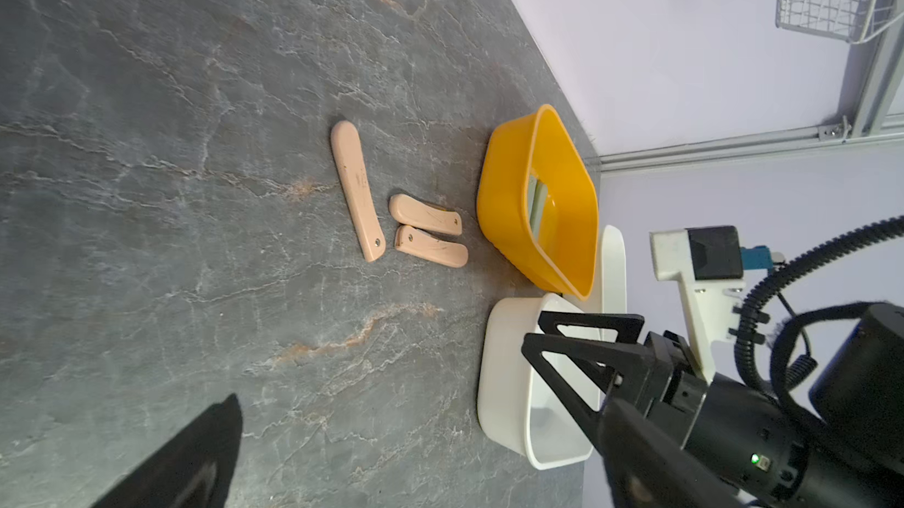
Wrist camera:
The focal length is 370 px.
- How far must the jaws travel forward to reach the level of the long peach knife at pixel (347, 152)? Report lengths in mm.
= 196
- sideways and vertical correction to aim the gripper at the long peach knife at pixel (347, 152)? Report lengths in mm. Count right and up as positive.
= -44, 5
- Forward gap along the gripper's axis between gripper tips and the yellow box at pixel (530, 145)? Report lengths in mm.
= 304
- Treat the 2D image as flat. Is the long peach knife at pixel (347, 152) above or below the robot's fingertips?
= above
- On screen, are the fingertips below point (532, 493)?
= no
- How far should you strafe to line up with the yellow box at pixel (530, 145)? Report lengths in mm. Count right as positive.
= 124
